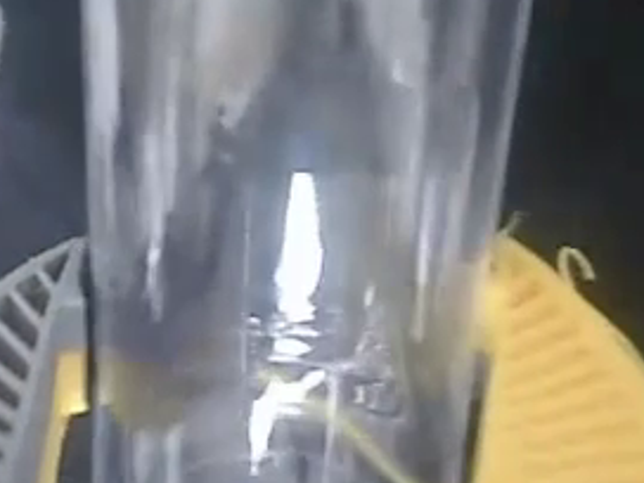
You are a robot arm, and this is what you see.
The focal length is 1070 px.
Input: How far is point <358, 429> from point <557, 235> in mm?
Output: 39 mm
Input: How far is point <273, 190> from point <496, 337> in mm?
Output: 36 mm
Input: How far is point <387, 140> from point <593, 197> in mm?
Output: 36 mm
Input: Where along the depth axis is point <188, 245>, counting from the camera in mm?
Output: 121 mm
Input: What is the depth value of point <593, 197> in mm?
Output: 142 mm
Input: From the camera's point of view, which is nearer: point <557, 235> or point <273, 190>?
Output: point <273, 190>
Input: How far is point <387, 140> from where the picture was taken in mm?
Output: 118 mm
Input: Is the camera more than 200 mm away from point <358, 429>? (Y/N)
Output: N
